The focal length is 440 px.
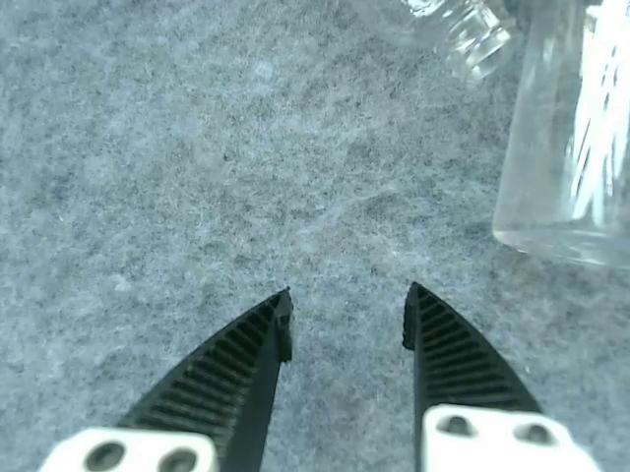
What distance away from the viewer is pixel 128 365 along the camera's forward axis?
14.6 cm

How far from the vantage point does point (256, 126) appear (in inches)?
5.76

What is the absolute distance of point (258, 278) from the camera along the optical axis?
5.57 inches

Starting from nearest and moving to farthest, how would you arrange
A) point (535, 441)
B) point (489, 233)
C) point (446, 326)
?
point (535, 441) < point (446, 326) < point (489, 233)

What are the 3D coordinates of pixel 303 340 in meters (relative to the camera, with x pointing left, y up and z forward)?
(0.004, -0.032, 0.138)

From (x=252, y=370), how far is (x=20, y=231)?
0.113 metres

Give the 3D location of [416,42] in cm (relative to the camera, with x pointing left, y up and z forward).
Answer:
(-3.2, 6.1, 14.0)

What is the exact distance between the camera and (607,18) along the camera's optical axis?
0.127m

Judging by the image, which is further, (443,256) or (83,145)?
(83,145)

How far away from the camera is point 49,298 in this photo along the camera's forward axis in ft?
0.501

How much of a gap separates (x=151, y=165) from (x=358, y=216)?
0.073 m

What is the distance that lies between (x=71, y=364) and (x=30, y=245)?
4.4 cm

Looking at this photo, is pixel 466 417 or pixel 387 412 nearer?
pixel 466 417

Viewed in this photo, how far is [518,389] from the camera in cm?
8.6

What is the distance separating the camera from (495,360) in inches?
3.73

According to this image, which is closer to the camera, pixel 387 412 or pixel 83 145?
pixel 387 412

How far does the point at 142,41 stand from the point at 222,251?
0.080 meters

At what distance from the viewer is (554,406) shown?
125 millimetres

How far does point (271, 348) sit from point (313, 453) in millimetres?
45

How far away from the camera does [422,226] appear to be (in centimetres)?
13.5

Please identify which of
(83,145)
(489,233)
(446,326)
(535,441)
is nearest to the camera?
(535,441)

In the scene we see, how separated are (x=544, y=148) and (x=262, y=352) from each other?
0.099m

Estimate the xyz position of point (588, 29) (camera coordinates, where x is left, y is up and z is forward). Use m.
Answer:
(-0.079, 0.060, 0.129)
